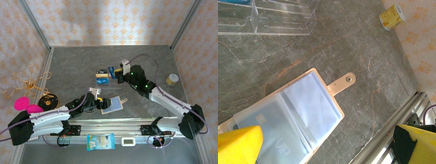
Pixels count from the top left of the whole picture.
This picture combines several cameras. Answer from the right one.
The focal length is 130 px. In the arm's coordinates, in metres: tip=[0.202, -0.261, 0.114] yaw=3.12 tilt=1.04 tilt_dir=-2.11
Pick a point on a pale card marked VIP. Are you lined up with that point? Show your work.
Pale card marked VIP: pixel (276, 136)
Where the gripper would land if it went straight down: (277, 134)
Offset right in the picture ~ -0.002 m
Offset up in the picture ~ -0.002 m
Picture right, in the arm's axes = (cos(yaw), sin(yaw)) = (cos(3.12), sin(3.12)) = (-1.000, 0.022)
Picture up, in the arm's axes = (-sin(yaw), cos(yaw)) = (-0.022, -1.000)
Move = offset right * picture right + offset up * picture up = -0.002 * (-1.000, 0.022) + (-0.002) * (-0.022, -1.000) = (0.002, 0.002) m
Goal = tip + move = (0.202, -0.261) + (0.002, 0.002) = (0.204, -0.259) m
Length of the move = sqrt(0.002**2 + 0.002**2) = 0.003 m
Lined up (within 0.02 m)? 0.003 < 0.02, so yes
